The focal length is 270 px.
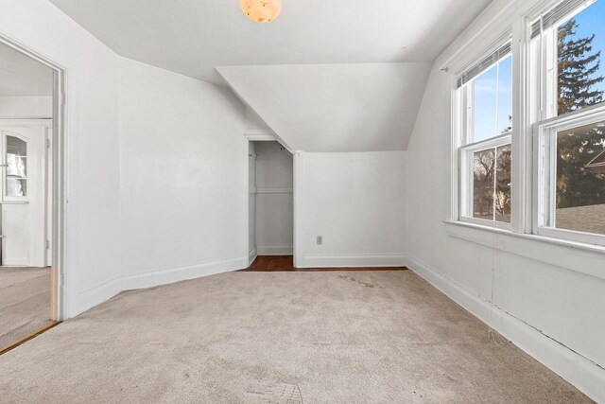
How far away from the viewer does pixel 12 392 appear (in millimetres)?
1277

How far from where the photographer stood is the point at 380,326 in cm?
190

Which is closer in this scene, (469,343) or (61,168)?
(469,343)

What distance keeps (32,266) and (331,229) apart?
404cm

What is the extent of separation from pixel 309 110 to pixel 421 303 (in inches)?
92.2

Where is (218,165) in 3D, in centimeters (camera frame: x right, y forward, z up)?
(-105, 331, 46)

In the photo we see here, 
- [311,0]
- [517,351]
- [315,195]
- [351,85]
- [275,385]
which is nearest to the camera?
[275,385]

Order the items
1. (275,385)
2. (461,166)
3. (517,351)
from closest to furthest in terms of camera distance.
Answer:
(275,385) → (517,351) → (461,166)

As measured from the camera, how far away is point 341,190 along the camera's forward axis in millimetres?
3625

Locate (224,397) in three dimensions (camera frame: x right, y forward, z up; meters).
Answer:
(-0.36, 1.23, -0.91)

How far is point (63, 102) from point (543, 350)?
3.62 metres

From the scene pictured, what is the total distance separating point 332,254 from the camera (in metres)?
3.61

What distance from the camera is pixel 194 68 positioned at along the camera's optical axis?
9.40ft

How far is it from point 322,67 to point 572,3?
6.24ft

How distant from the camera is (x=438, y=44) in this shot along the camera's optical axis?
2441 mm

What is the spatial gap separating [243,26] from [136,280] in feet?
8.65

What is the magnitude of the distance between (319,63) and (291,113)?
0.64 m

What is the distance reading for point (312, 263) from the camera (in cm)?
359

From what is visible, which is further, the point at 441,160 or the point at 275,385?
the point at 441,160

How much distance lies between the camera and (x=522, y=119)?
64.7 inches

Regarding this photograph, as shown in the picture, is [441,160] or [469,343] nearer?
[469,343]

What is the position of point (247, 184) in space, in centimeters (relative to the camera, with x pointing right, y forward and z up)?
(-74, 355, 23)

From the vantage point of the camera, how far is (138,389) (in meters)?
1.28
